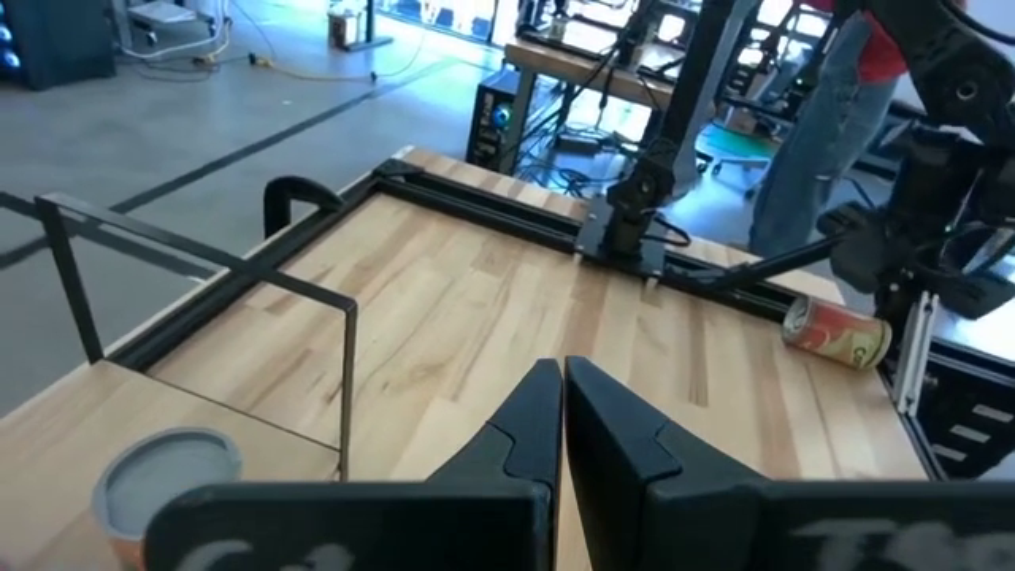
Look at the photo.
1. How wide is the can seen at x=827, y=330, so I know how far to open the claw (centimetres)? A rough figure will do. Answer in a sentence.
To grasp the can seen at x=827, y=330, the gripper must open about 7 cm.
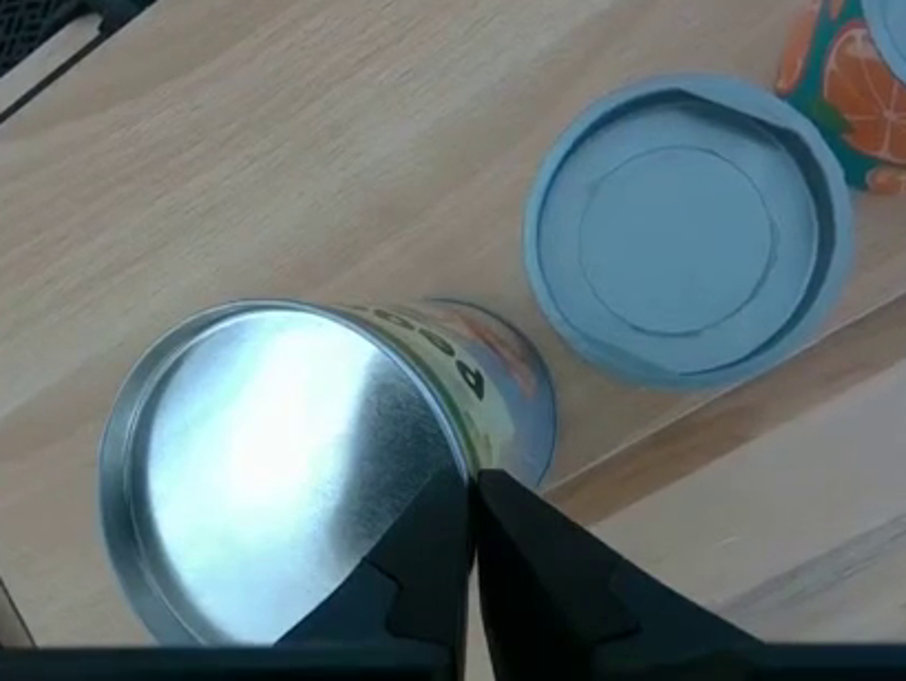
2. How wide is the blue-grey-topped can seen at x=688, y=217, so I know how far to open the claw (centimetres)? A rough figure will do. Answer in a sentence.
To grasp the blue-grey-topped can seen at x=688, y=217, the gripper must open about 7 cm.
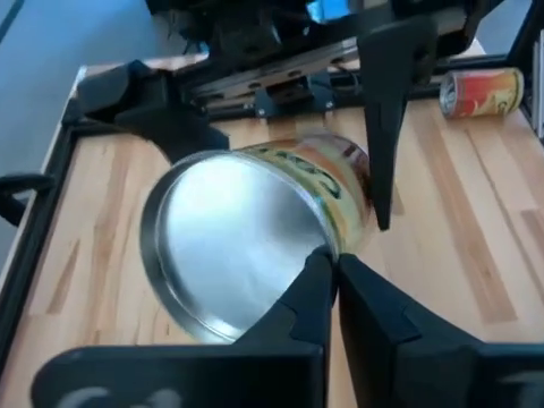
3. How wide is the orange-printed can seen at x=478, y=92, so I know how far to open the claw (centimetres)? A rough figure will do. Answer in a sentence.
To grasp the orange-printed can seen at x=478, y=92, the gripper must open about 6 cm.
